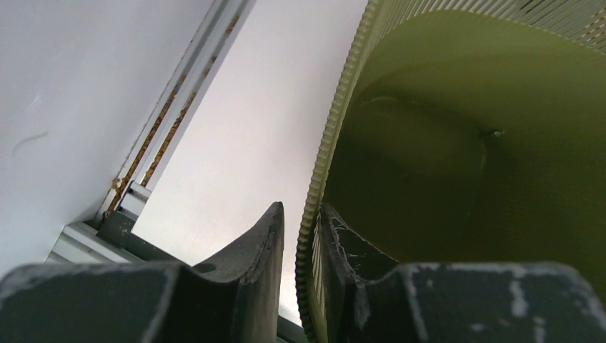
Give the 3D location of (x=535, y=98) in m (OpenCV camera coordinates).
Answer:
(0.216, -0.069, 0.285)

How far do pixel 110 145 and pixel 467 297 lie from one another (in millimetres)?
480

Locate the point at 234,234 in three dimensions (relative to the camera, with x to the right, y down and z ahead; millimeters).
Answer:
(-96, 83, 418)

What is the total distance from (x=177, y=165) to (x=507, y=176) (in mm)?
403

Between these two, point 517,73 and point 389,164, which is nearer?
point 517,73

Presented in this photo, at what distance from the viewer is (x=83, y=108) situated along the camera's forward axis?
341 millimetres

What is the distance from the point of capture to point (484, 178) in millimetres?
358

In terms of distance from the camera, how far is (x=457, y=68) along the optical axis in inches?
11.74

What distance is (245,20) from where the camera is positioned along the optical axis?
1.364 ft

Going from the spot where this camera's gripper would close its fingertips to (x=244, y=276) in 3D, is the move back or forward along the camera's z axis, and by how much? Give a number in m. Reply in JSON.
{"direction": "back", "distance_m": 0.086}

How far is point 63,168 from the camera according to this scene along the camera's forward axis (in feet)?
1.187

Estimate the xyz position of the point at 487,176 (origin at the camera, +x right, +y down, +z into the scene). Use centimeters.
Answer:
(21.3, 0.5, 35.6)

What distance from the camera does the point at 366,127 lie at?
36.0cm

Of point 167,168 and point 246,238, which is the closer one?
point 246,238

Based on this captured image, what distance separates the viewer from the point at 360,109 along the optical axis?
35.8cm

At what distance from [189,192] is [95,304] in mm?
409

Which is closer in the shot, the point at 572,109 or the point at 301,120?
the point at 572,109

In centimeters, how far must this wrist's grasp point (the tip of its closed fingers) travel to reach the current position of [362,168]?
22.3

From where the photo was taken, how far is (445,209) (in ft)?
1.192

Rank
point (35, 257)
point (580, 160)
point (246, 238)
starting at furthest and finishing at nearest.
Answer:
point (35, 257)
point (580, 160)
point (246, 238)

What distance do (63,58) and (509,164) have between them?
1.522 feet

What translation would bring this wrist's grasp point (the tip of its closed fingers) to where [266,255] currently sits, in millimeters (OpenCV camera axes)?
(-9, 5, -65)

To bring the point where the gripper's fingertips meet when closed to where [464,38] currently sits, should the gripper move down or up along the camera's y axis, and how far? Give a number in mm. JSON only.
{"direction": "up", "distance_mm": 131}

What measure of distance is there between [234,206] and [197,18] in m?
0.278

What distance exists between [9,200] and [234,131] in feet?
0.815

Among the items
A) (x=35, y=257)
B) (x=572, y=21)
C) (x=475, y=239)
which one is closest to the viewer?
(x=572, y=21)

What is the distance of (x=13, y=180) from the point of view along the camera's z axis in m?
0.308
